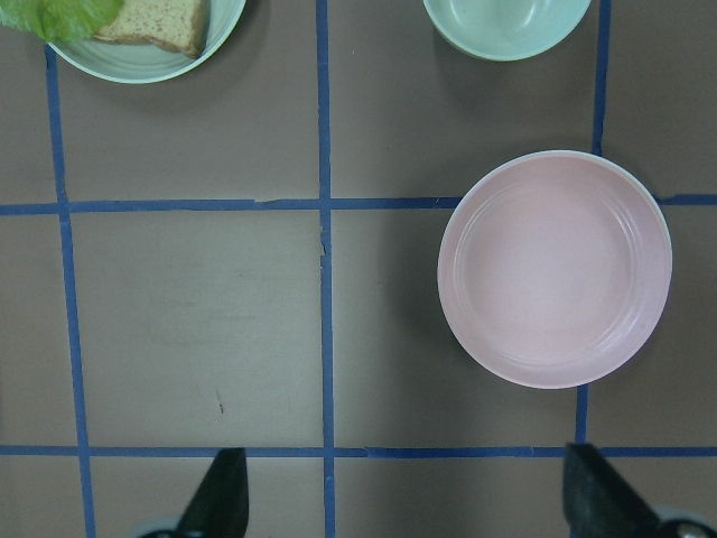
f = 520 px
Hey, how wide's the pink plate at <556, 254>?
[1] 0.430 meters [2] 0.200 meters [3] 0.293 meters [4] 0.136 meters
[2] 0.200 meters
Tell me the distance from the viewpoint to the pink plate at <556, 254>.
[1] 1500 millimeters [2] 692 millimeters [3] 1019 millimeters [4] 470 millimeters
[4] 470 millimeters
